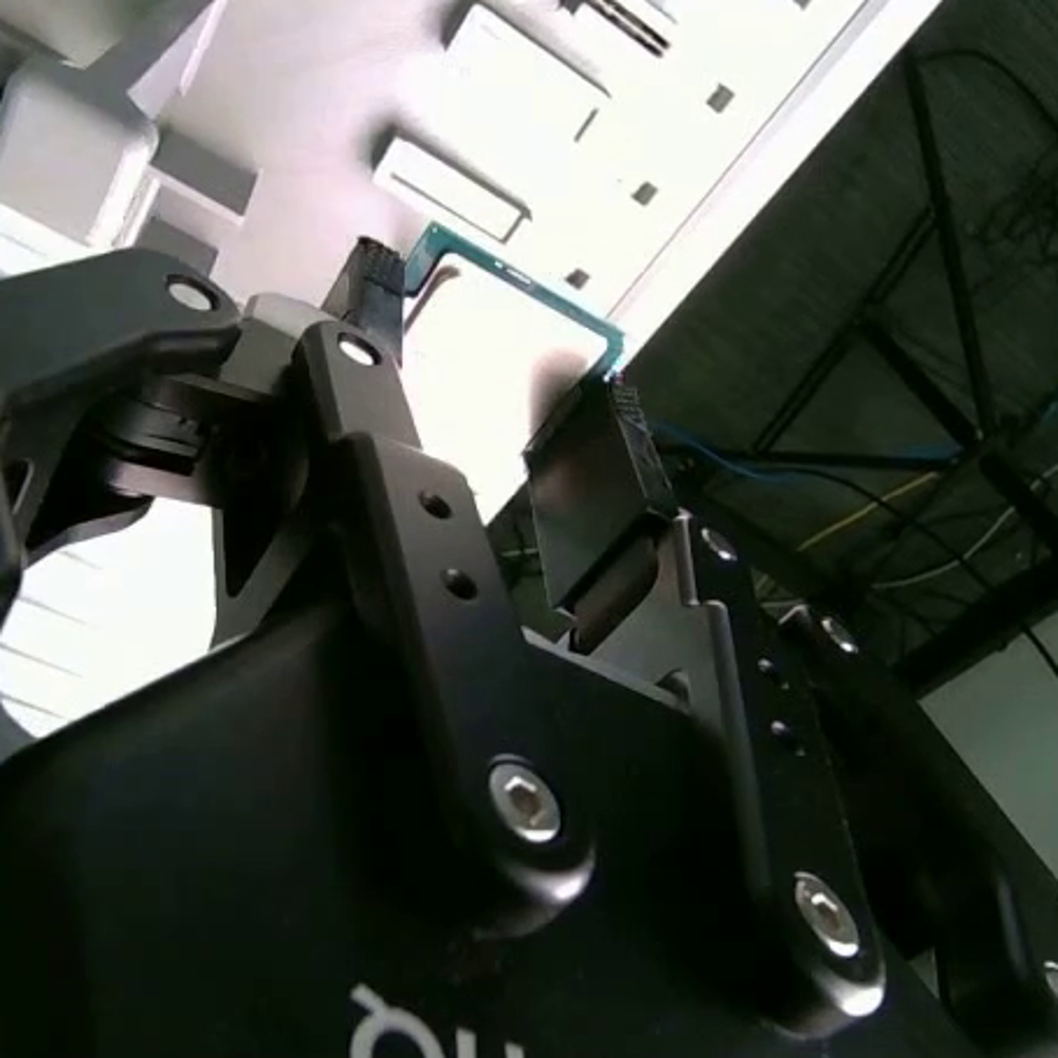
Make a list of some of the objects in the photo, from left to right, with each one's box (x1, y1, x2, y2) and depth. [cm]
white rectangular block: [374, 137, 528, 242]; 32.2 cm
white rectangular block: [444, 5, 609, 144]; 30.0 cm

